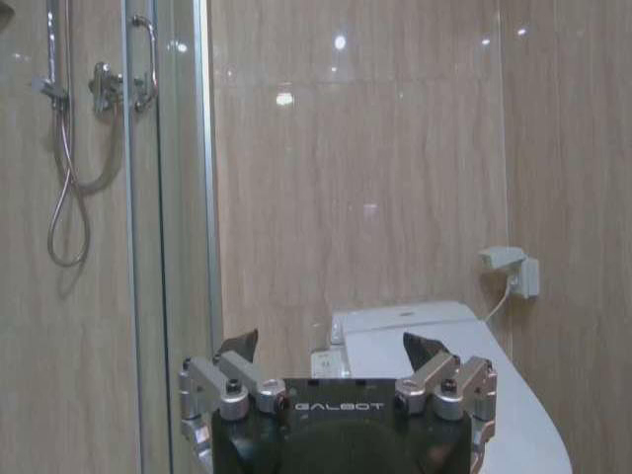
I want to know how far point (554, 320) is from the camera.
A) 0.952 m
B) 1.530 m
A
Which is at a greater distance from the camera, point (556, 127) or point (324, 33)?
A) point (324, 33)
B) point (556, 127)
A
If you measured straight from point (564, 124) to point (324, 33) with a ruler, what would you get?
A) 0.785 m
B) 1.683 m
A
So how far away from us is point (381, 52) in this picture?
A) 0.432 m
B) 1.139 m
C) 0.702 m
B
